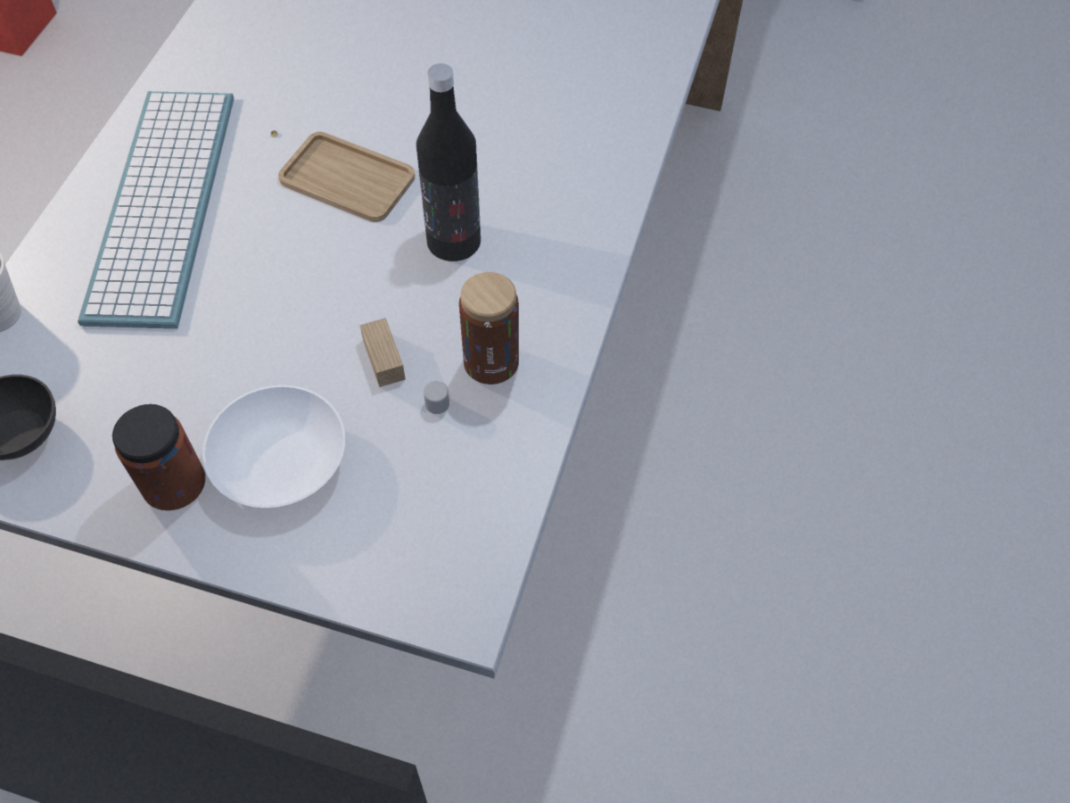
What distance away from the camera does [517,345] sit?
4.596 feet

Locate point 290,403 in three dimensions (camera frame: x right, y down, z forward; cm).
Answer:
(-30.6, 0.3, 139.5)

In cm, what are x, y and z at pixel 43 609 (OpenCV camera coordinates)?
(-84.6, 35.8, 192.2)

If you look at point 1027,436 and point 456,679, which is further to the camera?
point 1027,436

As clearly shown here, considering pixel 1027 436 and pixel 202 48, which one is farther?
pixel 1027 436

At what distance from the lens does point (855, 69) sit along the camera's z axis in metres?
2.663

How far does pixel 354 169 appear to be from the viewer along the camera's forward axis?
1.630m

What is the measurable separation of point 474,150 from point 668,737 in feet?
3.275

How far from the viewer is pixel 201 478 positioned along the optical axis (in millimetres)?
1334

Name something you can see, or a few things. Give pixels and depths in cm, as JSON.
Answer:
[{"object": "block", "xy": [382, 352], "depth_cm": 142.0}, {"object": "cylinder", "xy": [436, 397], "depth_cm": 138.8}]

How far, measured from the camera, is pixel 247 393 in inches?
54.42

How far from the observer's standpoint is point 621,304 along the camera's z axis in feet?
7.491

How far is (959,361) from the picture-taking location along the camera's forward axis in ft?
7.267

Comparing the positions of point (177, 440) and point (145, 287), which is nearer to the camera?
point (177, 440)

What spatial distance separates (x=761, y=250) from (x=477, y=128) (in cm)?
89.0

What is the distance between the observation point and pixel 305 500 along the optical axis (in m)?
1.345

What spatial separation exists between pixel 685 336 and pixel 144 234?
1098mm

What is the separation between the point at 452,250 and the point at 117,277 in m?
0.451
